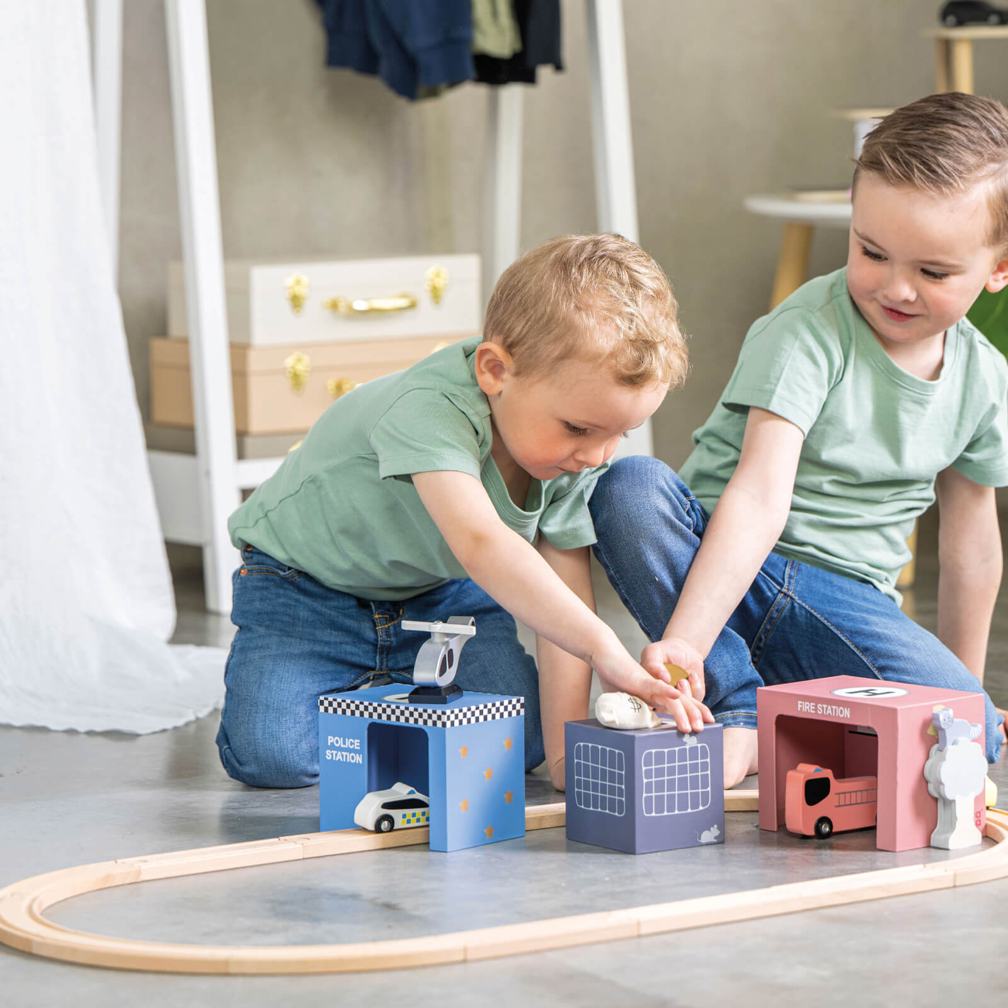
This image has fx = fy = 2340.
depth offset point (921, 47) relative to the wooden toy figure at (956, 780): 233 cm
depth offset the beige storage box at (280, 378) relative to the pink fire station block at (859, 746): 113 cm
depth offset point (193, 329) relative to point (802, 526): 84 cm
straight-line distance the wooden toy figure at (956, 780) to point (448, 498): 45 cm
